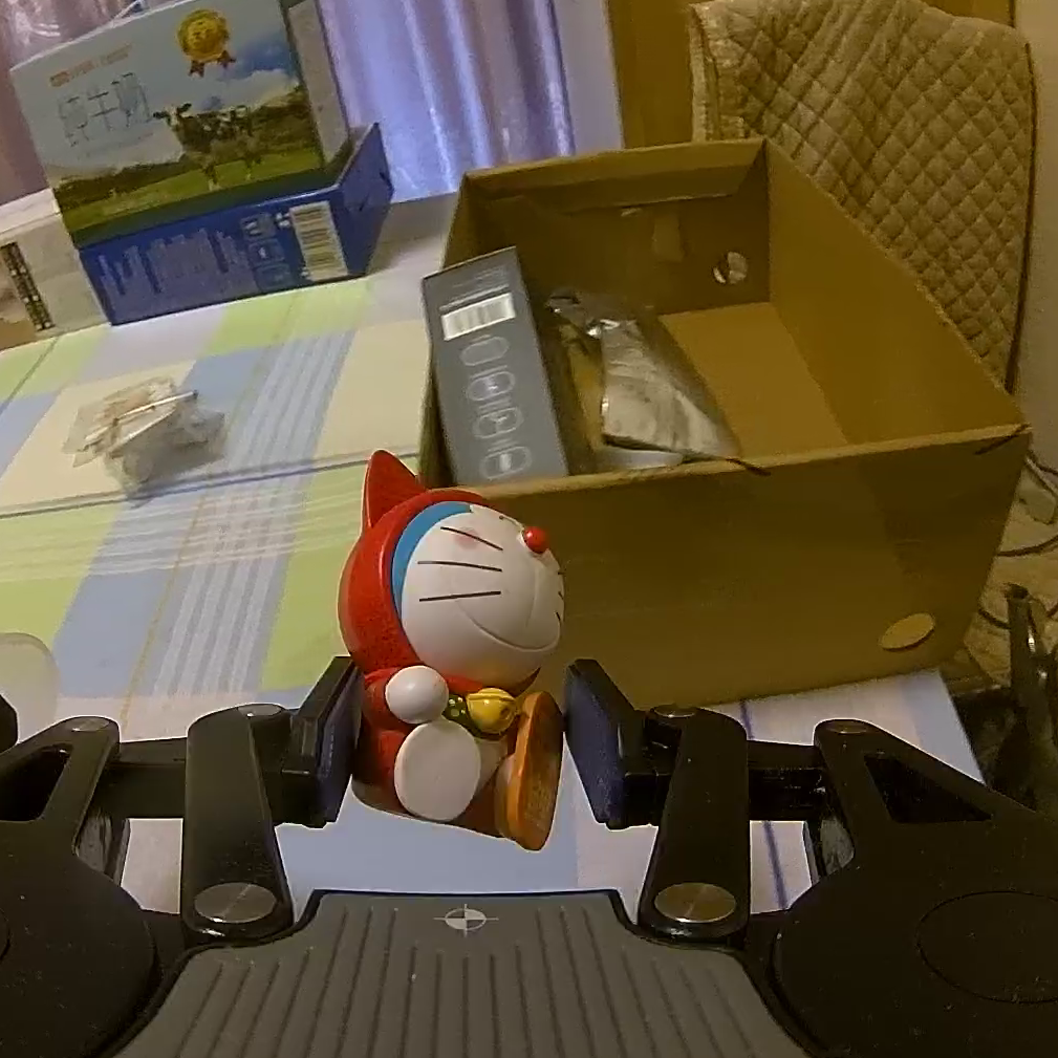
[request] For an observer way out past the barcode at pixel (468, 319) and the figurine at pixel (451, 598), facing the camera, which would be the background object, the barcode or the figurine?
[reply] The figurine
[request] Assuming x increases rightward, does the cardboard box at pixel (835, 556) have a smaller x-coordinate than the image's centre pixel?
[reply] No
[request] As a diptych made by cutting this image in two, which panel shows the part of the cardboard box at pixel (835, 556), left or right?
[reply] Right
